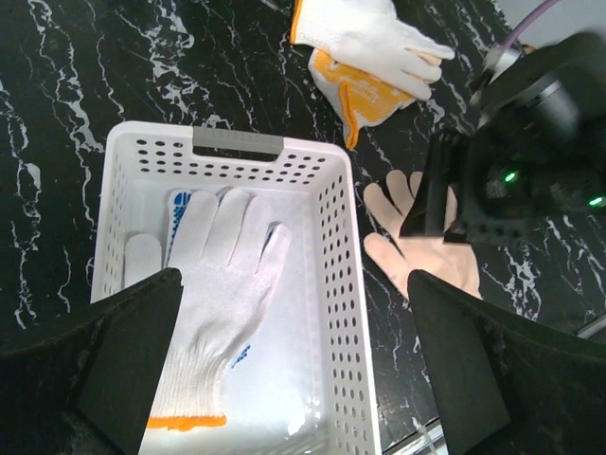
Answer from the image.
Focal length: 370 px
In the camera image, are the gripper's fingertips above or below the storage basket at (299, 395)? Above.
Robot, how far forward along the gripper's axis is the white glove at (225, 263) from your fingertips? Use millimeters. ~123 millimeters.
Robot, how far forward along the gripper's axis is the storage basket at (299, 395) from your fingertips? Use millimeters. ~26 millimeters.
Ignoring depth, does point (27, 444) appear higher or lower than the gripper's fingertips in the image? Lower.
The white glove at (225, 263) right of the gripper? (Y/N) N.
